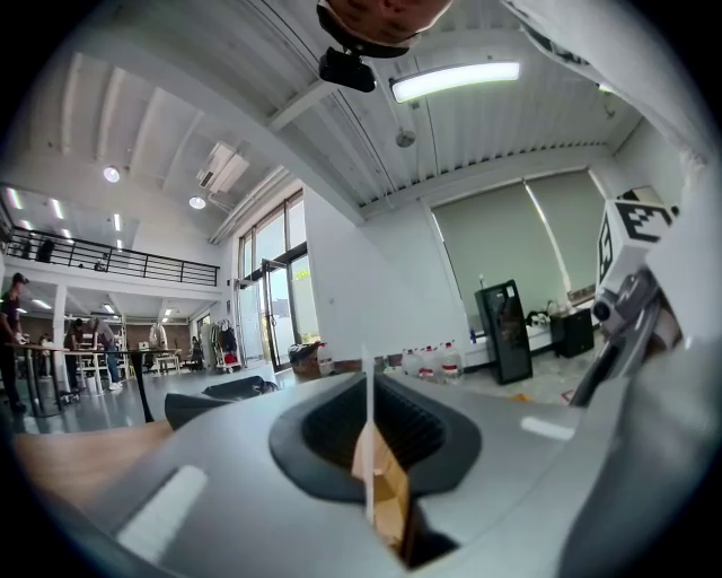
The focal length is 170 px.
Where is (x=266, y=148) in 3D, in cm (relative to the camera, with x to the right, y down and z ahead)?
(-87.5, -126.4, 115.6)

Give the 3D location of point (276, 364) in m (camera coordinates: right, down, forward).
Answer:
(-1.744, 1.515, 3.046)

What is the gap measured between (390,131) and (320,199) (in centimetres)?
219.9

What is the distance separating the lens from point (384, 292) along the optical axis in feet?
8.532

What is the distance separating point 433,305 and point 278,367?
10.235 feet

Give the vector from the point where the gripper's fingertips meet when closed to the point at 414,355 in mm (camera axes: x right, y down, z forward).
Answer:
(669, 839, 2047)

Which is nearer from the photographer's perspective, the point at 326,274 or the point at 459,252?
the point at 459,252

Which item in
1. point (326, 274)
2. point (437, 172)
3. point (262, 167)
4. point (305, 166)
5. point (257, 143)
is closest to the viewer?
point (257, 143)

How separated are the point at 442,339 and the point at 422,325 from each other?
13.52 inches

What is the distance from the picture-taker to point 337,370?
8.695 feet

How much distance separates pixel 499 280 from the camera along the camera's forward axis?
6.949ft

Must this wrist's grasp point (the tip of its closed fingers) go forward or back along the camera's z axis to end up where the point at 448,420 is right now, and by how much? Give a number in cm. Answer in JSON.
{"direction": "back", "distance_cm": 5.4}

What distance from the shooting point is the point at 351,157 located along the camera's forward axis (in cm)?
175.5

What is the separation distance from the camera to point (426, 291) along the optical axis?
2370 millimetres

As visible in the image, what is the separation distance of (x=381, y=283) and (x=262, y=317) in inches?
141.37

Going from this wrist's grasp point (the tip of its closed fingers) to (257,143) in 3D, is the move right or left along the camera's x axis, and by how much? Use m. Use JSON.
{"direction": "left", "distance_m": 0.936}

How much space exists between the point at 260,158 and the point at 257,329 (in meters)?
4.442

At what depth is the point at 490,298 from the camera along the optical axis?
1.554 metres

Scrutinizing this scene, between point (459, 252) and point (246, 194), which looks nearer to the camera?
point (459, 252)

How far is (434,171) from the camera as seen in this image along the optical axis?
7.185 feet

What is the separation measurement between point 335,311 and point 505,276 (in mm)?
2746

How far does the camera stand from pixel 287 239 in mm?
4010

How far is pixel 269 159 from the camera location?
10.808 feet

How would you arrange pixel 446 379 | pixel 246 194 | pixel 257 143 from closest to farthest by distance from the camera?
pixel 257 143
pixel 446 379
pixel 246 194

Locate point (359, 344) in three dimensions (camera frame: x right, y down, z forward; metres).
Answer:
(-0.076, 0.904, 2.657)

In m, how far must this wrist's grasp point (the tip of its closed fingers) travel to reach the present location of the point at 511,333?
2.050

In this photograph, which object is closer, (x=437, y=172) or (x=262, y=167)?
(x=437, y=172)
